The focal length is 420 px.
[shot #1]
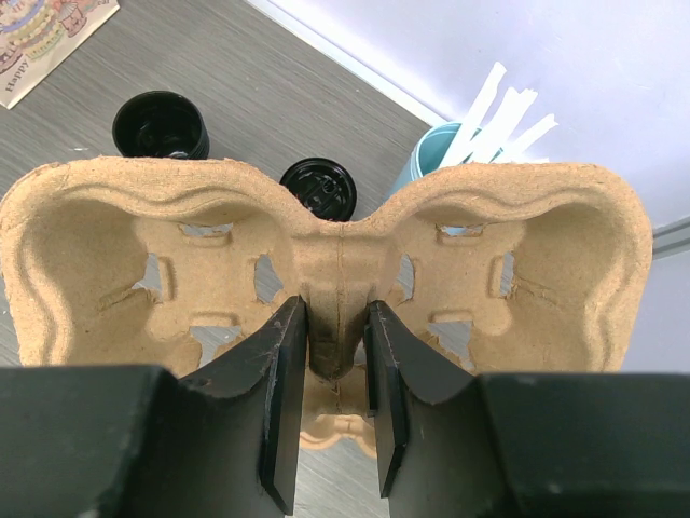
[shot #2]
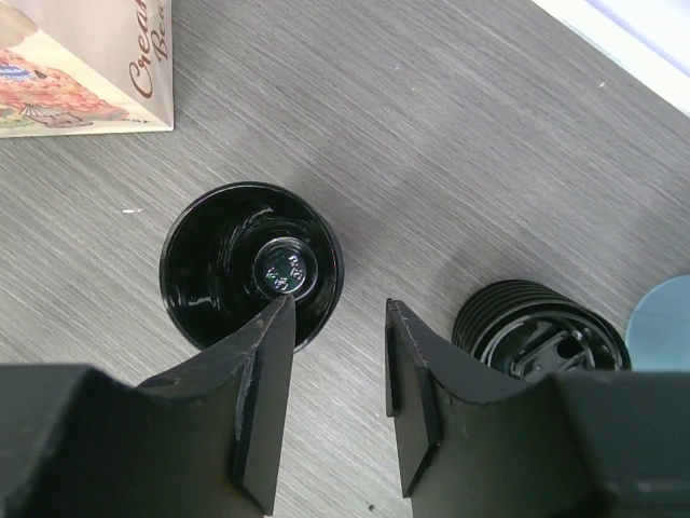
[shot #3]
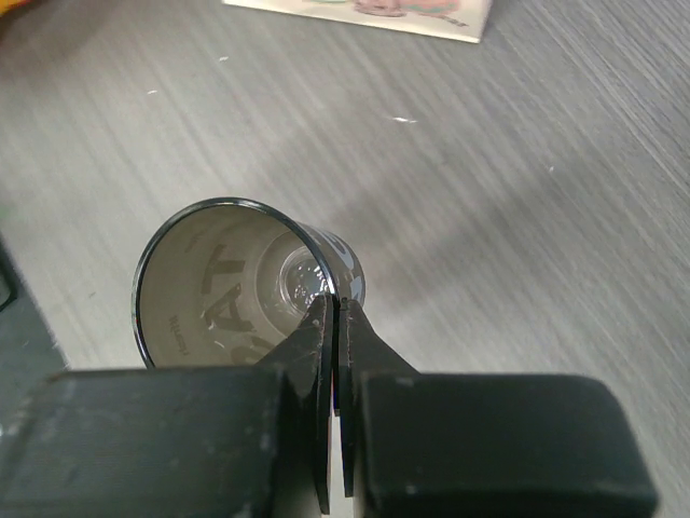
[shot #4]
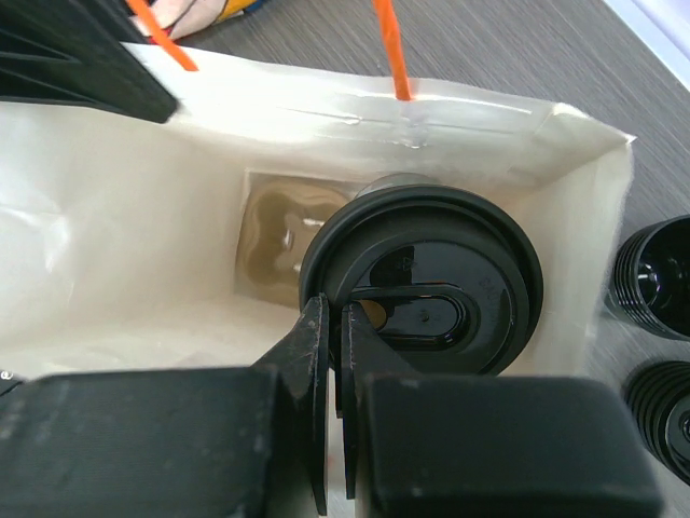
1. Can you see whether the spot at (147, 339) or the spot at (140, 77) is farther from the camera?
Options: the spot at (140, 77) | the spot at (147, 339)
the spot at (147, 339)
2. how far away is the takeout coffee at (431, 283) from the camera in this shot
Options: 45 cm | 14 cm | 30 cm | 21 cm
14 cm
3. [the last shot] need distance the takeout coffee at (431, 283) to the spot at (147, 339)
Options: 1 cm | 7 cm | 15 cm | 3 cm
15 cm
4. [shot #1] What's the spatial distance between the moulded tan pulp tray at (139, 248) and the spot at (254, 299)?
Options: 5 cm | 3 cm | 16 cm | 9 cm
5 cm
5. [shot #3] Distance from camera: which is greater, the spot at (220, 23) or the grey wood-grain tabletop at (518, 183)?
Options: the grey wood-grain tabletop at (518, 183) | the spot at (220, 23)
the spot at (220, 23)
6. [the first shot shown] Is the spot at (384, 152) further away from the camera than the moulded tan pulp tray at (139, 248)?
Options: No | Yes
Yes
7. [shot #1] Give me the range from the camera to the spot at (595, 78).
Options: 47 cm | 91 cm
47 cm
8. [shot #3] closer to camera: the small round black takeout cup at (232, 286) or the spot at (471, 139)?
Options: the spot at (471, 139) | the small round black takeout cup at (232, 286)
the small round black takeout cup at (232, 286)
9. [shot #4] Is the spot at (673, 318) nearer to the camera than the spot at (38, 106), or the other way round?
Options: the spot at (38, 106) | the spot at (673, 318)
the spot at (38, 106)
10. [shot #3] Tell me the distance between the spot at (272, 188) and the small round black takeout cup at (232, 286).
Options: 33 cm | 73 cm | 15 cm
15 cm
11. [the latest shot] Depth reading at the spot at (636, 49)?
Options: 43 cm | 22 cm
43 cm
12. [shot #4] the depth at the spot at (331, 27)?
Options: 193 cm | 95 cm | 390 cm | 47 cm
47 cm
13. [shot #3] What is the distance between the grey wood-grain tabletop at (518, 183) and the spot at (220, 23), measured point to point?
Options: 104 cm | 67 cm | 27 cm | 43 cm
27 cm
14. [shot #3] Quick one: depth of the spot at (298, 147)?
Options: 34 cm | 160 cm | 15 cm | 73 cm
34 cm
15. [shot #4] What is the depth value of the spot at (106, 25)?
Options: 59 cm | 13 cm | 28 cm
13 cm
